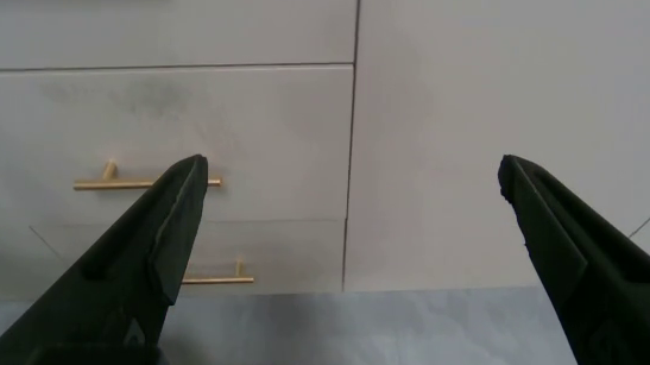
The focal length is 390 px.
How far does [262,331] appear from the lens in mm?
761

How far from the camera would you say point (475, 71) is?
33.5cm

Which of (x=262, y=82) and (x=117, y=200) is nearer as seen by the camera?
(x=262, y=82)

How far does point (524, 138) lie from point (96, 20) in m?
0.404

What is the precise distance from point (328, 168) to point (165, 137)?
0.170 meters

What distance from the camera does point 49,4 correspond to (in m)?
0.275

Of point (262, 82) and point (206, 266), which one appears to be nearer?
point (262, 82)

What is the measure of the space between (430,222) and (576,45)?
11.06 inches

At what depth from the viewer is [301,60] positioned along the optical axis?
0.320 metres

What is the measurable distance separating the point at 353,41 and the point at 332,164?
150mm

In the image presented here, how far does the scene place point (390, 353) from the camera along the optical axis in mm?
732

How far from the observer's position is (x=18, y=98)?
33.8 centimetres

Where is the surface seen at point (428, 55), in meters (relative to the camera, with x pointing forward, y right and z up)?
(0.321, 0.086, 0.106)

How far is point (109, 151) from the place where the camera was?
1.299 ft

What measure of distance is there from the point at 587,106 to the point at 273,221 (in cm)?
37.5

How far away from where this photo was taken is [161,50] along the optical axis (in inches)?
12.07

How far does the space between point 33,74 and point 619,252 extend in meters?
0.401

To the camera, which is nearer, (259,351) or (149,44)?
(149,44)

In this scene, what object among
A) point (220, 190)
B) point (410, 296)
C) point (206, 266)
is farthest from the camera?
point (410, 296)

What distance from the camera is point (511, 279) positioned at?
0.689 m

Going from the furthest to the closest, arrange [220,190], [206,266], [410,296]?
[410,296], [206,266], [220,190]

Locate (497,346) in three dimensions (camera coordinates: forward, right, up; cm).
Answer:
(73.7, 32.6, -31.1)

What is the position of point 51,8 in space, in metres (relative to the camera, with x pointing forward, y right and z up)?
(0.277, -0.198, 0.126)
